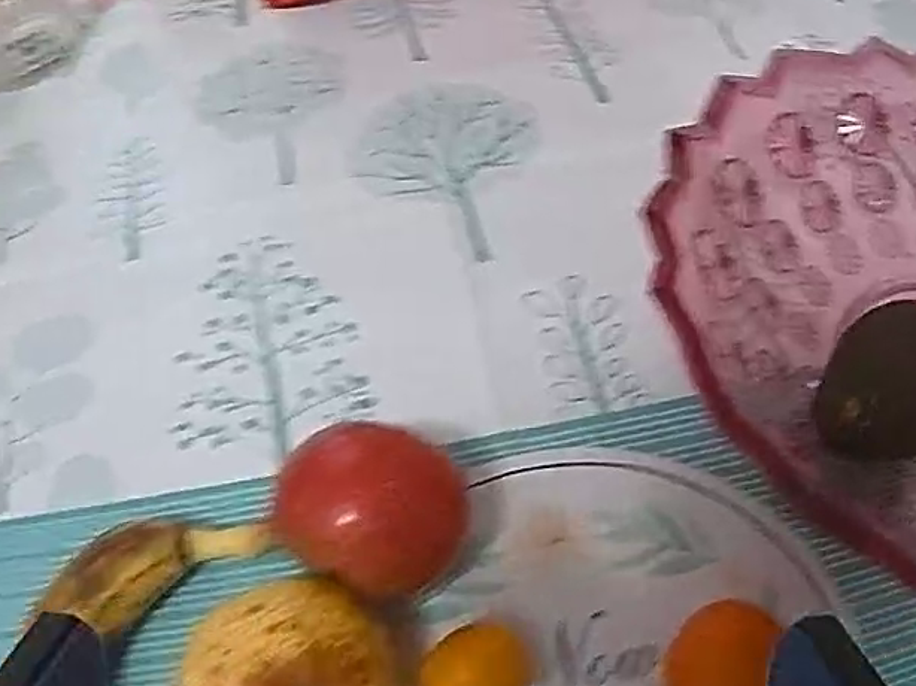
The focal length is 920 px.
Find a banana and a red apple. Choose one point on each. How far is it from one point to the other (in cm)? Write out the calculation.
Banana: pixel (129, 570), depth ≈ 31.5 cm
Red apple: pixel (369, 503), depth ≈ 28.5 cm
Difference in the image plane ≈ 9.4 cm
Depth difference = 31.5 − 28.5 = 3.0 cm
Straight-line distance = √(difference in the image plane² + depth difference²) = √(9.4² + 3.0²) = 9.9 cm
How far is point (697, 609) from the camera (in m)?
0.312
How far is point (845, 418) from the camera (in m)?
0.293
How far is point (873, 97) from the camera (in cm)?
37.4
